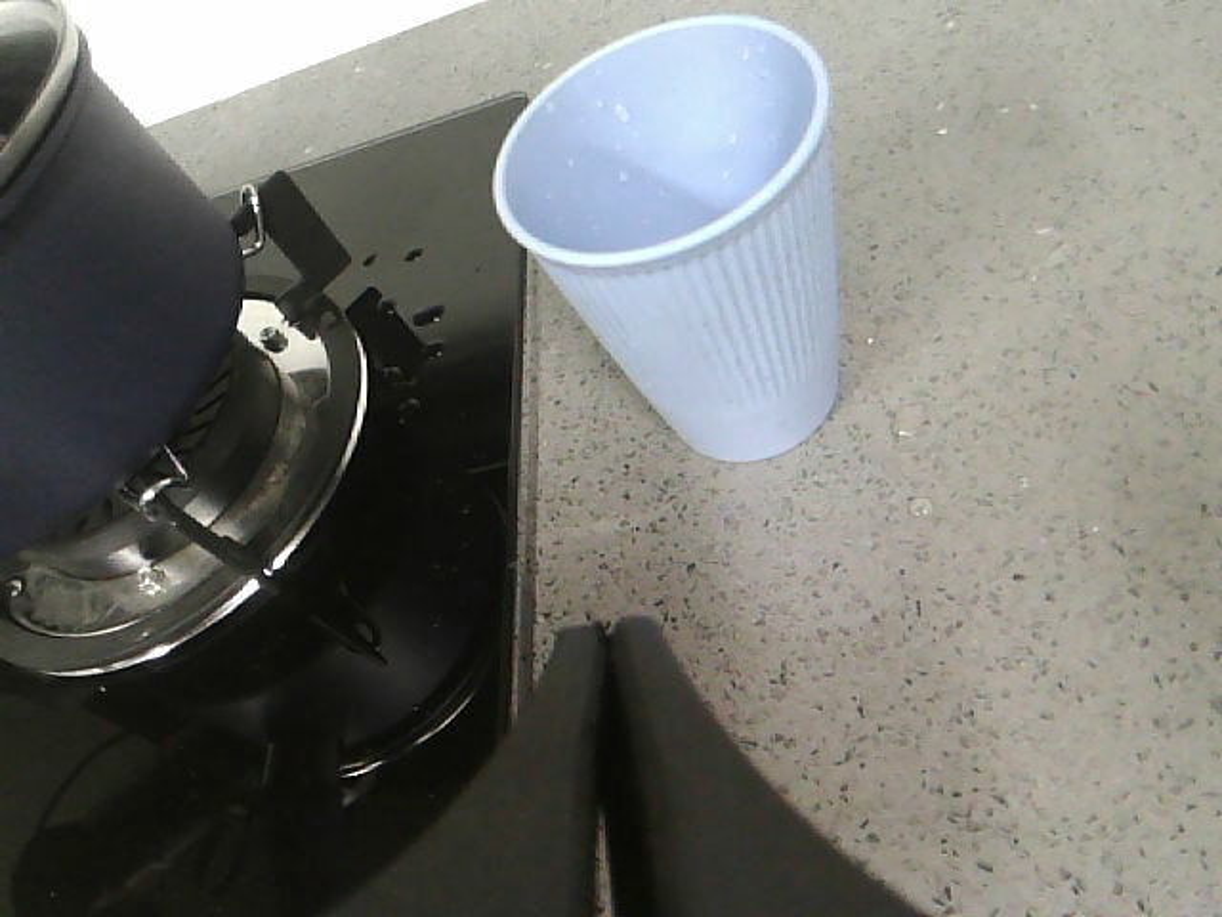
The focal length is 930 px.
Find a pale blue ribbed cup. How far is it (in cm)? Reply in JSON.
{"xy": [699, 249], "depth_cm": 20.4}
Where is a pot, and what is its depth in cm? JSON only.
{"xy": [94, 289], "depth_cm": 25.2}
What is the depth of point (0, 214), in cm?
22.8
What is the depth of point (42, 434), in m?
0.253
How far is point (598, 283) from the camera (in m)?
0.217
